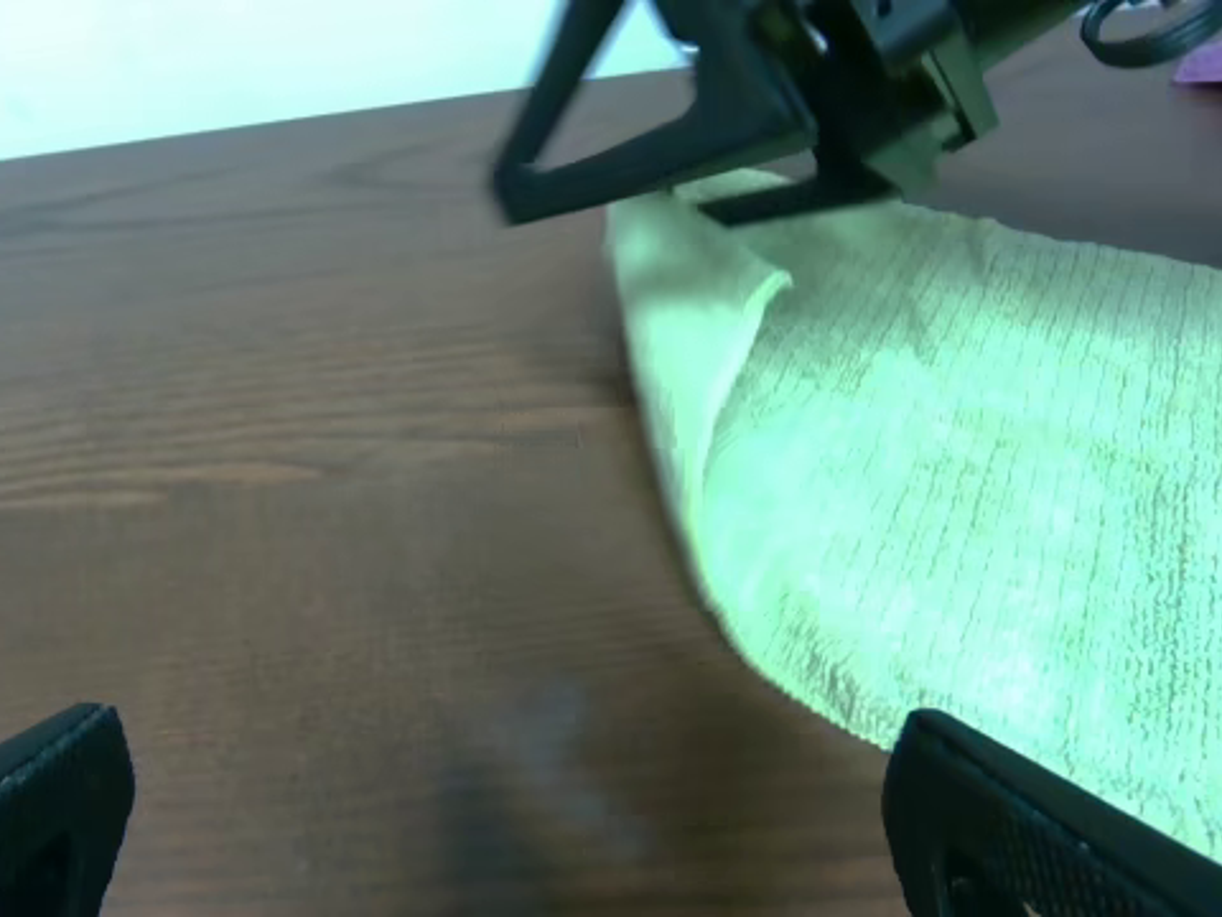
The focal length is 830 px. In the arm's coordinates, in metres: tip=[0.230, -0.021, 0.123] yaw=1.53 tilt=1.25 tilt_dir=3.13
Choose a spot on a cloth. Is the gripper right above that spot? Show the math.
Cloth: pixel (978, 411)
Spot straight below the gripper: below the image
Offset right in the image ≈ 0.174 m
Offset up in the image ≈ 0.194 m
Image right, in the arm's axes = (cos(yaw), sin(yaw)) = (cos(1.53), sin(1.53)) = (0.041, 0.999)
Image up, in the arm's axes = (-sin(yaw), cos(yaw)) = (-0.999, 0.041)
Move = offset right × image right + offset up × image up = 0.174 × (0.041, 0.999) + 0.194 × (-0.999, 0.041) = (-0.187, 0.182) m
New position = tip + move = (0.230, -0.021) + (-0.187, 0.182) = (0.043, 0.161) m
Distance to move = √((-0.187)² + 0.182²) = 0.261 m
Lined up (within 0.02 m)? 0.261 ≥ 0.02, so no
